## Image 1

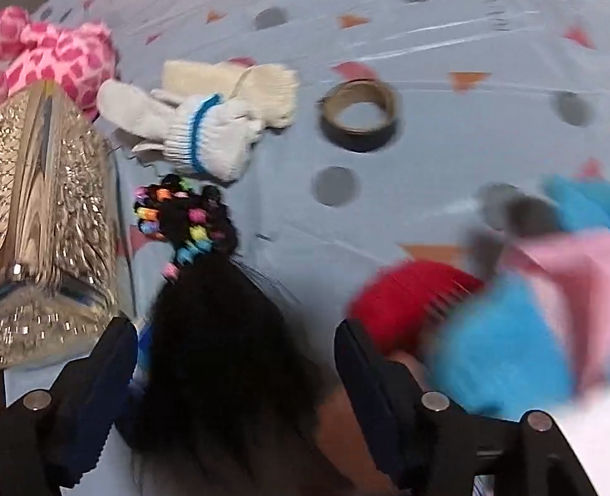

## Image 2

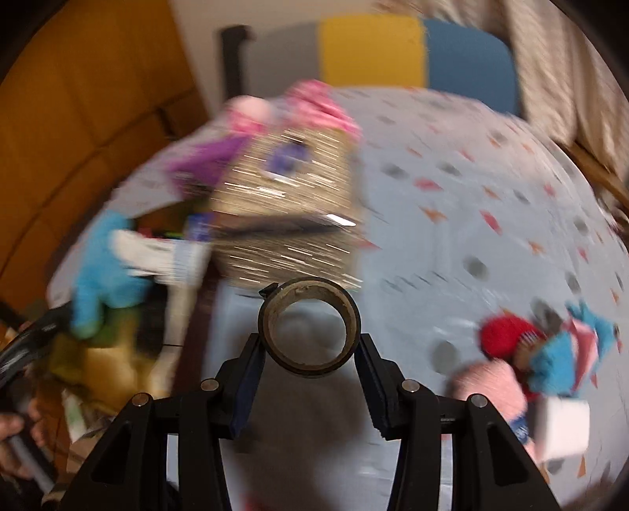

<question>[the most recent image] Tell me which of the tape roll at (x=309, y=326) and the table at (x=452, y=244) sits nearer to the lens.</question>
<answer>The tape roll</answer>
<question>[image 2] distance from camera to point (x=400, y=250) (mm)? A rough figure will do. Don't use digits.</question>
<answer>Two hundred fifty-two millimetres</answer>
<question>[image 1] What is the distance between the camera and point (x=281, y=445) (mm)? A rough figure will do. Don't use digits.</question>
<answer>One hundred sixty-nine millimetres</answer>
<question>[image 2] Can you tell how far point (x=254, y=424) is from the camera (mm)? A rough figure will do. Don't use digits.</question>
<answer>One hundred sixty-six millimetres</answer>
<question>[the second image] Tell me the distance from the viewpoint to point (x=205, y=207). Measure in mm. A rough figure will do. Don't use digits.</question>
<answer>Three hundred five millimetres</answer>
